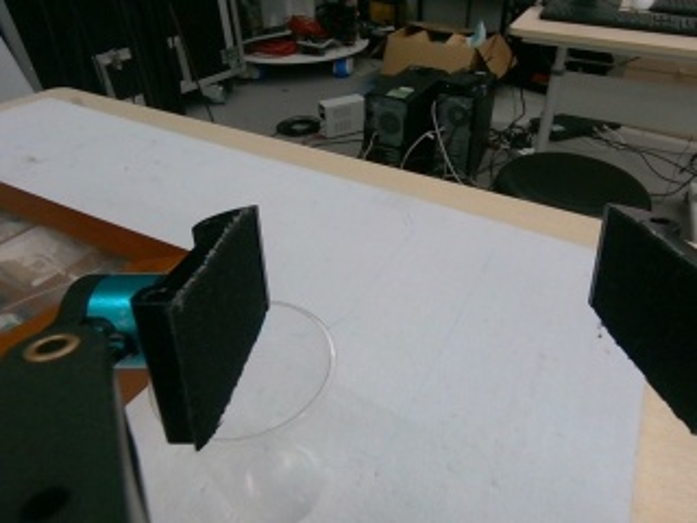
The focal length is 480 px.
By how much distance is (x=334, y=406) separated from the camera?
0.913 feet

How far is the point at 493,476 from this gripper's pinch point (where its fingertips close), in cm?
17.5

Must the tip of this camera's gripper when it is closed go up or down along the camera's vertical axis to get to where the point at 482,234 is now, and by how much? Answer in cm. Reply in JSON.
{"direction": "up", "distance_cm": 3.0}

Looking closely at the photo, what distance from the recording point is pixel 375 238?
0.409 metres

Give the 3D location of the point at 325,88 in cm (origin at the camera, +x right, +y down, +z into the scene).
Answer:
(-13.0, -102.1, 280.9)

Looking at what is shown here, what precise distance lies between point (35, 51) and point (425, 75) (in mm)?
1385

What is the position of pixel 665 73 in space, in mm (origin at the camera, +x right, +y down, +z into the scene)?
(1381, -824, 1933)

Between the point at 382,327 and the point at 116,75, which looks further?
the point at 116,75

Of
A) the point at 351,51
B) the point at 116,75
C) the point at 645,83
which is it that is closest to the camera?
the point at 645,83

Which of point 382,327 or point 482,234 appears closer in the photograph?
point 382,327

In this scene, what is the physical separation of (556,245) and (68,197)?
18.10 inches

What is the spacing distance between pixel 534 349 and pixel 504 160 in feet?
6.256

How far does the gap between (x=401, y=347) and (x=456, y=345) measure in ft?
0.119

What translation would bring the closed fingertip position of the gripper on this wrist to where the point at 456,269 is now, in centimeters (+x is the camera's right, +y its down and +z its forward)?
(6.7, 0.0, 26.0)

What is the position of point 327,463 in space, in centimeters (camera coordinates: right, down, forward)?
(-1.0, 10.6, 25.1)

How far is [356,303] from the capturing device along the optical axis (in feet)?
1.132

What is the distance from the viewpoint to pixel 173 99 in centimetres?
163.1

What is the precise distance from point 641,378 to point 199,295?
29.7cm

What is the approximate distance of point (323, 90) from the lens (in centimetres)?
276.6

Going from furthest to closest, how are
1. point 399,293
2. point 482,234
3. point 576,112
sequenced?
point 576,112, point 482,234, point 399,293

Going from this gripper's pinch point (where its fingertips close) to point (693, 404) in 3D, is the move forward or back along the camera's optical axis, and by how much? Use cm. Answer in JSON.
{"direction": "back", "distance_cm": 3.8}

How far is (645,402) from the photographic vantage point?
0.269m

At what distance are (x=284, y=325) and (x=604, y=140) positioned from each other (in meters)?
2.429

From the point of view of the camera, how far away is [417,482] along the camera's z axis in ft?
0.785

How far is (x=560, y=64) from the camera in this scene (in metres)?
1.544

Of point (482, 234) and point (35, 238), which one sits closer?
point (35, 238)

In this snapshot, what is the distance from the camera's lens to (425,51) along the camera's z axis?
8.415 ft
